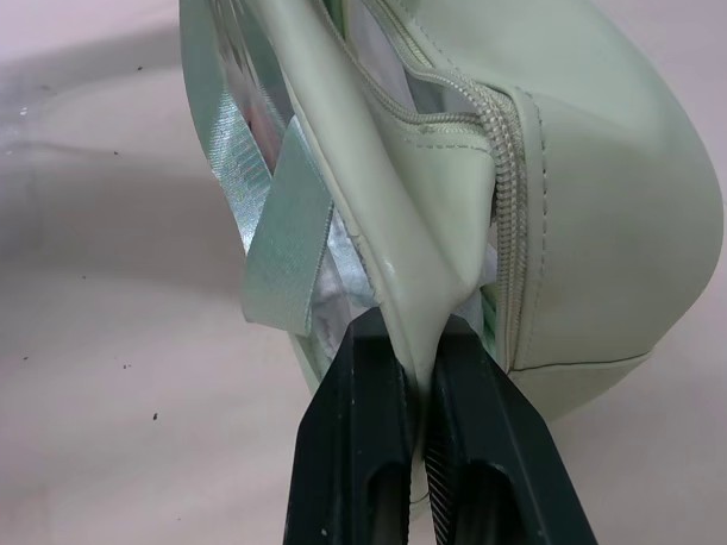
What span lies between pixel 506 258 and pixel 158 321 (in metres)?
0.189

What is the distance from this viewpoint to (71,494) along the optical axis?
187 mm

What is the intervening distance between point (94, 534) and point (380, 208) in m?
0.187

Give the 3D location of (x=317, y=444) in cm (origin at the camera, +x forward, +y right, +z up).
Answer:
(6.1, -0.6, -2.3)

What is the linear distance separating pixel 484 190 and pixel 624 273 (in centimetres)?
4.1

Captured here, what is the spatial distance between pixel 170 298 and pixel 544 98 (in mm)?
199

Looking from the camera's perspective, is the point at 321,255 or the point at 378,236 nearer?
the point at 378,236

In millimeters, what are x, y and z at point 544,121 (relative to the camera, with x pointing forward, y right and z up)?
(79, 31, 25)

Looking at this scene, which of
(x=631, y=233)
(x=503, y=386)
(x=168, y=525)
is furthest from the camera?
(x=168, y=525)

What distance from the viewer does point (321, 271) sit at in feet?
0.390

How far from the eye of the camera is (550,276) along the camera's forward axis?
0.292 ft

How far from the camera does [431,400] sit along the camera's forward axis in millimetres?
70

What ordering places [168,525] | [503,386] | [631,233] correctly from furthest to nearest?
[168,525] > [631,233] > [503,386]

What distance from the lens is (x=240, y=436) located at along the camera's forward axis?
196 mm

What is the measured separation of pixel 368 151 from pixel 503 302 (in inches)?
1.50

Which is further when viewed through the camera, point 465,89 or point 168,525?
point 168,525

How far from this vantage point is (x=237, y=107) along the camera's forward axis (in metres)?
0.164

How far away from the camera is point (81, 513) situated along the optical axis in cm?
18.3

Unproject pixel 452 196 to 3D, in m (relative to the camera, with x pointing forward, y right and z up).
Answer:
(0.082, 0.015, 0.013)

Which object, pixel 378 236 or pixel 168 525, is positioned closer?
pixel 378 236

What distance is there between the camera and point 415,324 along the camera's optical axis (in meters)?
0.070

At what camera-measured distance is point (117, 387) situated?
209 mm

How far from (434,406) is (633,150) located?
63 millimetres
